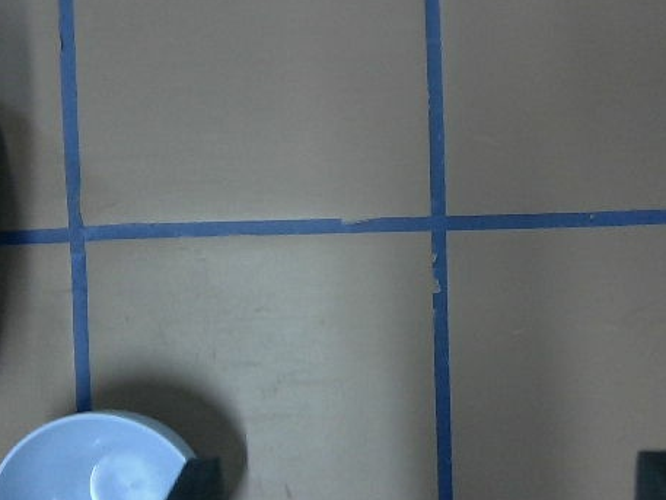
[INFO] the surface at (529,287) depth from viewpoint: 407mm.
[INFO] the surface at (414,438) depth value: 425mm.
[INFO] the surface at (541,440) z distance from camera: 420mm.
[INFO] the surface at (206,309) to the surface at (529,287) straight line: 199mm.
[INFO] sensor-to-surface at (206,309) distance: 425mm.
[INFO] depth to the surface at (663,98): 388mm.
[INFO] the surface at (163,295) camera depth: 426mm.
[INFO] the surface at (258,315) camera depth: 423mm.
